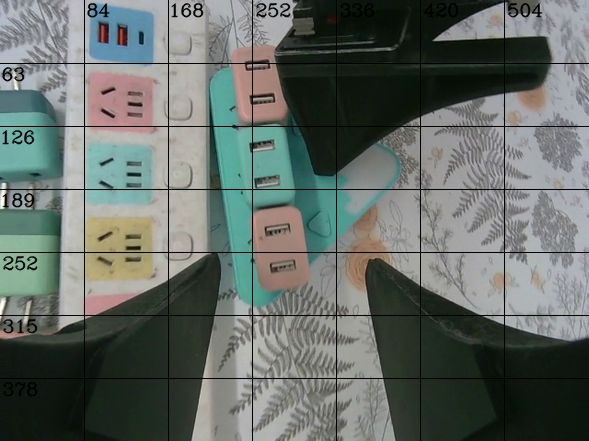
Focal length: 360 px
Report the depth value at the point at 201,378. 123 mm.
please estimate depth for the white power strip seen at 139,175 206 mm.
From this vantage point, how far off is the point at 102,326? 76 mm.
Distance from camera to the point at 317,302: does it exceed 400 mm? No.
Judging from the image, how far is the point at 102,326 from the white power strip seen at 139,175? 146 mm.
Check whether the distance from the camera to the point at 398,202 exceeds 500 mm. No.
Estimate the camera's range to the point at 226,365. 237 mm.
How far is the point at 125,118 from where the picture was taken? 207 mm.
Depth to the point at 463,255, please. 307 mm.
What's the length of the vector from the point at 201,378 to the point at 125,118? 155 mm.
